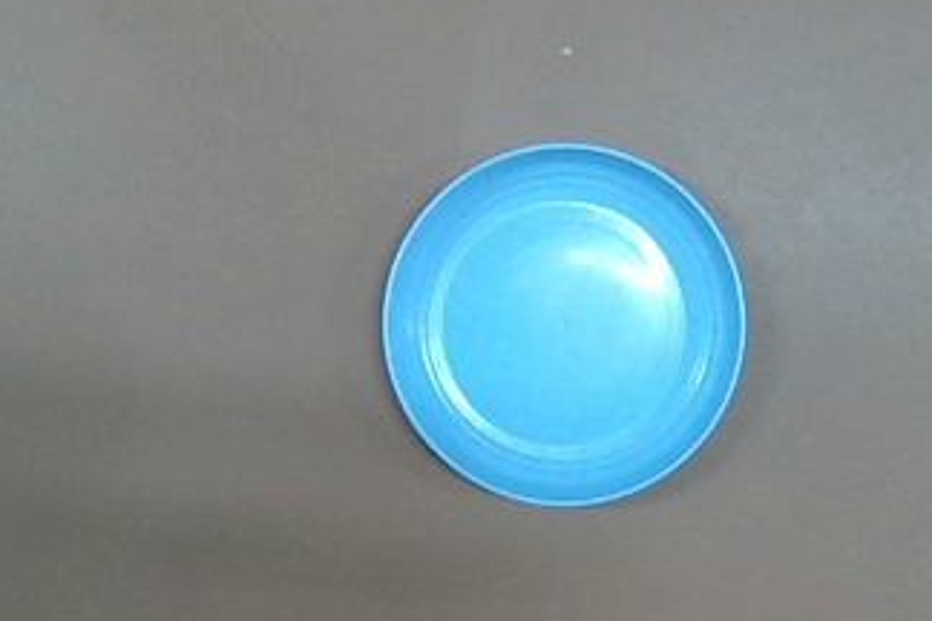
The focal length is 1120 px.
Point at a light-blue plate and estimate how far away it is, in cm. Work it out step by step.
Location: (562, 314)
Edges: (384, 324), (743, 324)
Span in pixels = 743 − 384 = 359 px
True span ≈ 19.8 cm
Depth = focal length × true span ÷ span in pixels = 1120 × 19.8 ÷ 359 = 61.8 cm
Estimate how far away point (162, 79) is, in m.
0.63
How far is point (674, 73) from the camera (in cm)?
61.8
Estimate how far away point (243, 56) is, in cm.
62.8
